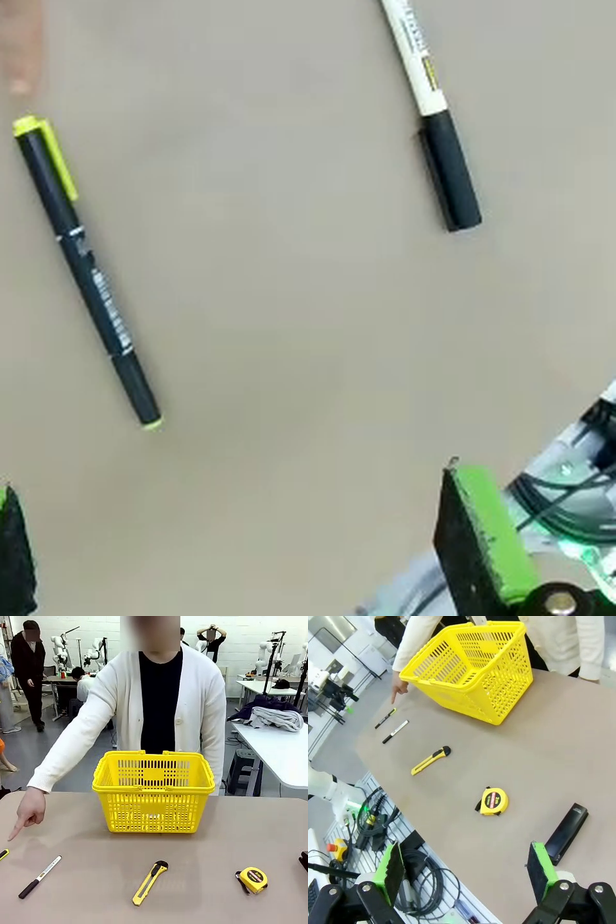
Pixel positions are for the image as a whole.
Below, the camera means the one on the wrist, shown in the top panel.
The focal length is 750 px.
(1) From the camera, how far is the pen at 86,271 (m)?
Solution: 0.277 m
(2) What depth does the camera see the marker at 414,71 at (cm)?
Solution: 29.3 cm
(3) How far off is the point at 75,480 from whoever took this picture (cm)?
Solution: 30.3 cm
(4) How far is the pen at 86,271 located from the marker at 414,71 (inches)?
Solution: 6.1 in
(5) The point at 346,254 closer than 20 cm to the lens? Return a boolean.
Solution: False
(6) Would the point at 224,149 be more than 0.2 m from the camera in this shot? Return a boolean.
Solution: True
